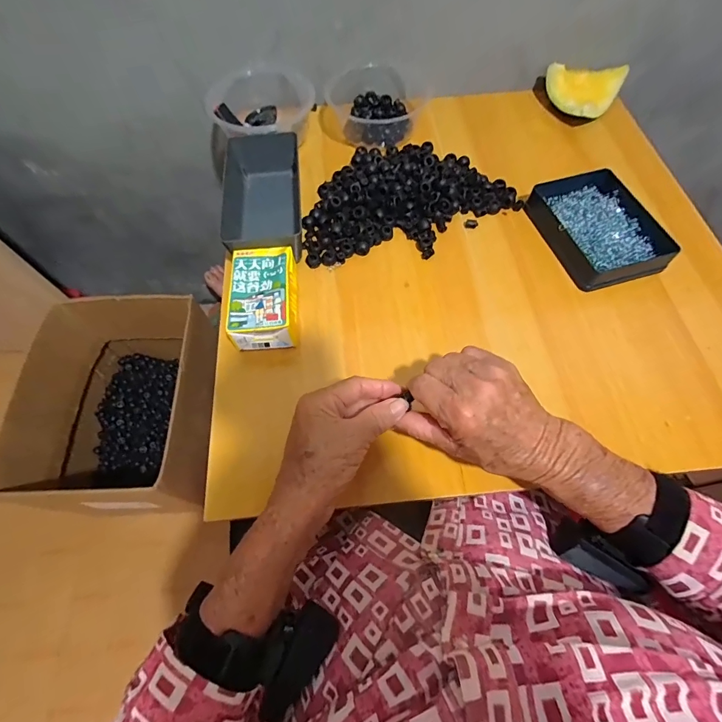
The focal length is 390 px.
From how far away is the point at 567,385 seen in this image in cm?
38.8

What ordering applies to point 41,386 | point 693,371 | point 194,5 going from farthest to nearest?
point 41,386 > point 194,5 > point 693,371

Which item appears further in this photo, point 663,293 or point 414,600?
point 663,293

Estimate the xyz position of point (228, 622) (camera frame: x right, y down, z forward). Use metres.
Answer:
(-0.082, 0.161, 0.238)

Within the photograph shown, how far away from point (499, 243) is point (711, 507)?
0.33 m

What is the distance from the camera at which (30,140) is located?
2.147 ft

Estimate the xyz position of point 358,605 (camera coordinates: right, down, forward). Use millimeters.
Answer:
(-2, 176, 279)

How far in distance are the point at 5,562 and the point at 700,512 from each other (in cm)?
122.9

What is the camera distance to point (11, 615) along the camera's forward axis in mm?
785

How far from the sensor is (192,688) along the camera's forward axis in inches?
8.71

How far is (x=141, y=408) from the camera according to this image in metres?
0.88

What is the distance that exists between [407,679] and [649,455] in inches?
11.48

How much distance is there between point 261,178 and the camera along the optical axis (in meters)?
0.54

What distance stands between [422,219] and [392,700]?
45.2 centimetres

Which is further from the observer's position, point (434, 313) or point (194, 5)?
point (194, 5)

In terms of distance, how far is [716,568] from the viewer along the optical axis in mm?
256

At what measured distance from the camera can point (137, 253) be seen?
0.92 metres

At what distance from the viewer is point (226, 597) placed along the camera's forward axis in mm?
240

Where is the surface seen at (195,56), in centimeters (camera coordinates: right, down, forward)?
(-22.7, -41.8, 52.9)

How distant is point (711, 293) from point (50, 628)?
1203 millimetres

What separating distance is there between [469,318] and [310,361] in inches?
7.10

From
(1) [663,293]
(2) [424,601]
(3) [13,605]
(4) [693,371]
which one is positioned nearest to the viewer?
(2) [424,601]

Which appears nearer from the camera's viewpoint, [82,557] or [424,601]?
[424,601]
